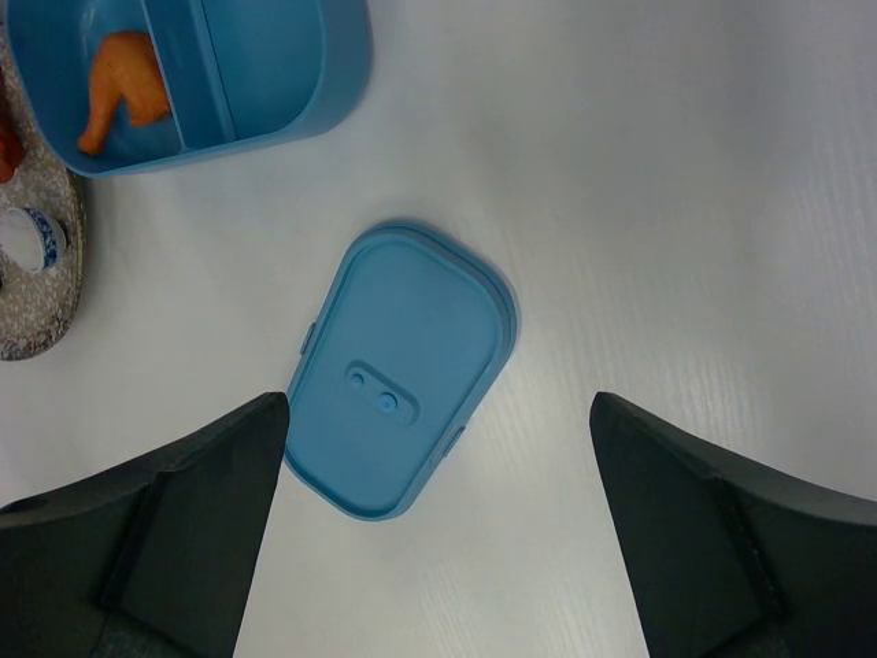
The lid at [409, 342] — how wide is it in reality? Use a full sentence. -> A gripper closing on the lid at [409, 342] needs an opening of about 9.8 cm.
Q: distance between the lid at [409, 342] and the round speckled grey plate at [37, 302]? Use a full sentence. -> The distance separating the lid at [409, 342] and the round speckled grey plate at [37, 302] is roughly 30.1 cm.
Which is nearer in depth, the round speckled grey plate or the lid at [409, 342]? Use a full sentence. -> In the comparison between the round speckled grey plate and the lid at [409, 342], the closer to the camera is the lid.
